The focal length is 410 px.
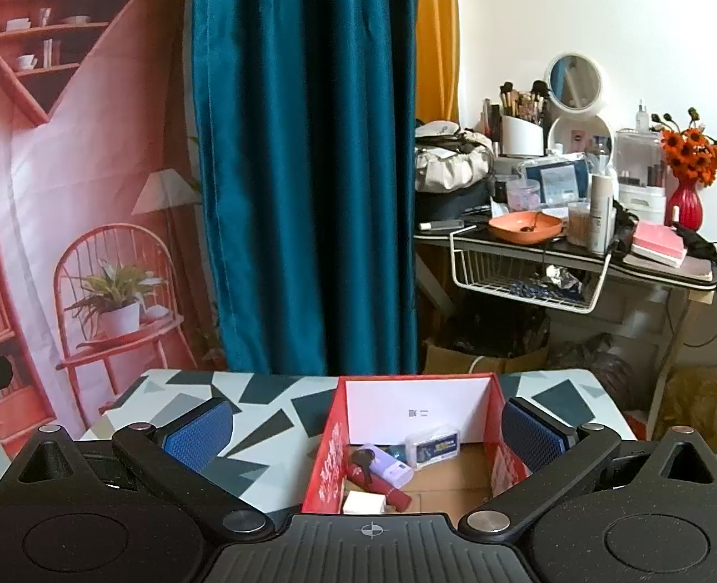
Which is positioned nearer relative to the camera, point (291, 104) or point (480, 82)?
point (291, 104)

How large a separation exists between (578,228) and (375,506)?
65.8 centimetres

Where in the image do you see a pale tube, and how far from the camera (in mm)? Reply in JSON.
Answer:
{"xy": [386, 463], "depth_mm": 551}

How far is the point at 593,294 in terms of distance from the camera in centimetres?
72.3

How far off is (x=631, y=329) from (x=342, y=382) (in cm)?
109.0

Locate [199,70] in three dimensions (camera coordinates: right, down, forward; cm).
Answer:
(-28.5, -39.4, 62.8)

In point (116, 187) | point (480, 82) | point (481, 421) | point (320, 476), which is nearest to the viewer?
point (320, 476)

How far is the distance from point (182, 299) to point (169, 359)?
0.208 meters

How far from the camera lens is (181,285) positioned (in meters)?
1.287

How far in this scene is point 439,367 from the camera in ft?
3.895

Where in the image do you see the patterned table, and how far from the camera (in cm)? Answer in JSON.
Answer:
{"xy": [264, 414], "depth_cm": 73.1}

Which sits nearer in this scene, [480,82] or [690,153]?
[690,153]

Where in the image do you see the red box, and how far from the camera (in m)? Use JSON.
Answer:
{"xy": [330, 461], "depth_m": 0.478}

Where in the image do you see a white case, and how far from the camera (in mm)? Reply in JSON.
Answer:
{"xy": [434, 446], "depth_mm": 559}

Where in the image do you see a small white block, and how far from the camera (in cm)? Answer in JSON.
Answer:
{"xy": [364, 503], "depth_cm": 48.3}

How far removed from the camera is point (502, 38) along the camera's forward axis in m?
1.068

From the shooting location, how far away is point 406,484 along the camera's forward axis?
54.1 cm

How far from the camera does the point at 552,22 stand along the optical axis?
0.966 meters

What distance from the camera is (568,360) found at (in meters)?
1.150

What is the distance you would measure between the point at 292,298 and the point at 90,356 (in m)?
0.751

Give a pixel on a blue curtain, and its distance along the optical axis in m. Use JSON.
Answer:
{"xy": [304, 135], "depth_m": 0.704}

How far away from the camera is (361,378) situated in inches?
23.57

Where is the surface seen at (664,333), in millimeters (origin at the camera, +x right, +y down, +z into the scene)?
(997, 130, 1082)
